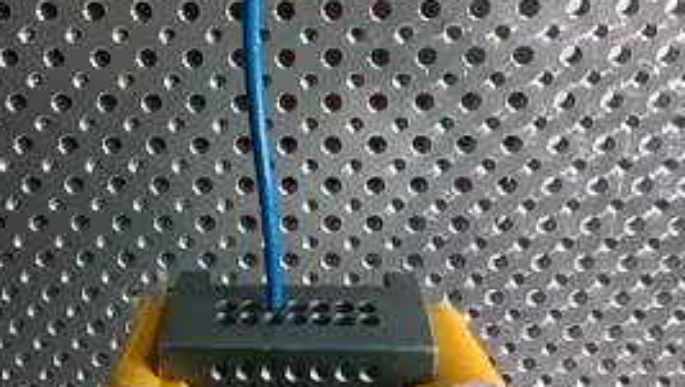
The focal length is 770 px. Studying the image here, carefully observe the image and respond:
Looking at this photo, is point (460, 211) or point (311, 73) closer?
point (311, 73)

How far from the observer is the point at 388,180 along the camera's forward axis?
357 millimetres

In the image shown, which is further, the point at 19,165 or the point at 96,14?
the point at 19,165

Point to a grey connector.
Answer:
[298, 329]

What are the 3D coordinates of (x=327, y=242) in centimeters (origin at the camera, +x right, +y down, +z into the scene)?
(-0.7, 2.3, 36.9)

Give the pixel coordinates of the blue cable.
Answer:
[257, 101]

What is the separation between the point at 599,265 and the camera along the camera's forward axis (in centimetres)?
37.9

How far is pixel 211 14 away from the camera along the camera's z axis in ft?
1.062

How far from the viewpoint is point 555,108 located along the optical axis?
346mm

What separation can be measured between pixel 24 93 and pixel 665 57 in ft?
0.910

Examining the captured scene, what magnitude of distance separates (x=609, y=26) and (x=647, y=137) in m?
0.056

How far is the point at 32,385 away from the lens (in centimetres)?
40.6

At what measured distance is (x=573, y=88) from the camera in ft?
1.122

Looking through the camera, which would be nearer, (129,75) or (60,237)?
(129,75)

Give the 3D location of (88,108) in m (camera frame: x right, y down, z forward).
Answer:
(-0.113, -0.038, 0.338)

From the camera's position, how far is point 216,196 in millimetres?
358

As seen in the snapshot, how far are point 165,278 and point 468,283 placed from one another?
14.9 centimetres

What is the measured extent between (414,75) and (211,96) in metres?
0.089

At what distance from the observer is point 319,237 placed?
368mm
